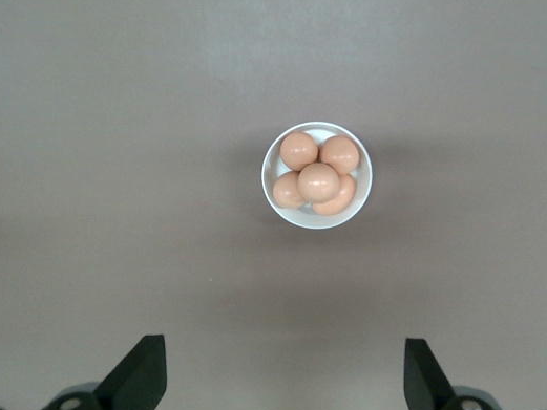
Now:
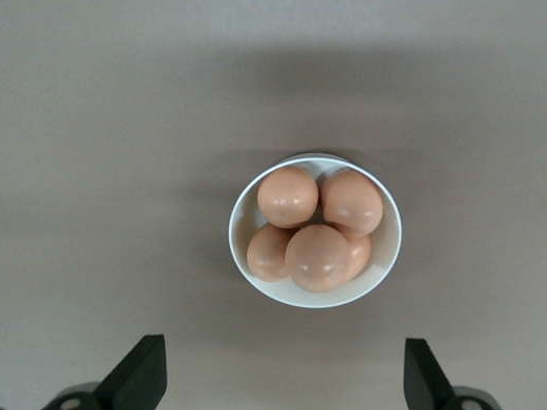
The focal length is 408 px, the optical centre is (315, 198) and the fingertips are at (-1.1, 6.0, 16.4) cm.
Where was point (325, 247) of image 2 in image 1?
[323, 172]
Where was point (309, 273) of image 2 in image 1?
[313, 186]
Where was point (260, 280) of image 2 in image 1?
[281, 208]
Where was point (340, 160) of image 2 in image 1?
[331, 127]
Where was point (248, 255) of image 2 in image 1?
[274, 190]
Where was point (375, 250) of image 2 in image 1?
[356, 188]
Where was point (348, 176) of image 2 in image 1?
[336, 137]
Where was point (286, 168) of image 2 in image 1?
[298, 131]
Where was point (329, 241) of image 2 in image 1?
[324, 169]
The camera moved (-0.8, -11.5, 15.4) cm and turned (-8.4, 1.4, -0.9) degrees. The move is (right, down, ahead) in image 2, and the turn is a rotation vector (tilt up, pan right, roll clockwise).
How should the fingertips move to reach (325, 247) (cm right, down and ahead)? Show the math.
In image 1: (323, 172)
Lens distortion: small
Corrected for the turn = (323, 172) rotated by (8.4, -1.4, 0.9) degrees = (314, 111)
Parallax in y = 111 − 247 = -136 px
Pixels from centre = 111 − 198 = -87 px
Depth = (focal length × move down − pixels from centre × move ahead) ÷ parallax = (408 × (-11.5) − (-87) × 15.4) ÷ (-136) = (-4692 − (-1339.8)) ÷ (-136) = -3352.2 ÷ (-136) = 24.6 cm
Right of the camera = (x − centre x) × depth ÷ focal length = (325 − 315) × 24.6 ÷ 408 = 0.6 cm
Down from the camera = (y − centre y) × depth ÷ focal length = (247 − 198) × 24.6 ÷ 408 = 3.0 cm
Offset = (right, down, depth) − fingertips = (0.6, 3.0, 24.6) − (-1.1, 6.0, 16.4) = (1.7, -3.0, 8.2) cm
Would the fingertips close on that exact spot? no
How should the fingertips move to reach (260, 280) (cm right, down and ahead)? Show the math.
In image 1: (281, 208)
Lens distortion: small
Corrected for the turn = (281, 208) rotated by (8.4, -1.4, 0.9) degrees = (271, 147)
Parallax in y = 147 − 280 = -133 px
Pixels from centre = 147 − 198 = -51 px
Depth = (focal length × move down − pixels from centre × move ahead) ÷ parallax = (408 × (-11.5) − (-51) × 15.4) ÷ (-133) = (-4692 − (-785.4)) ÷ (-133) = -3906.6 ÷ (-133) = 29.4 cm
Right of the camera = (x − centre x) × depth ÷ focal length = (260 − 315) × 29.4 ÷ 408 = -4.0 cm
Down from the camera = (y − centre y) × depth ÷ focal length = (280 − 198) × 29.4 ÷ 408 = 5.9 cm
Offset = (right, down, depth) − fingertips = (-4.0, 5.9, 29.4) − (-1.1, 6.0, 16.4) = (-2.9, -0.1, 13.0) cm
Would the fingertips close on that exact spot? no
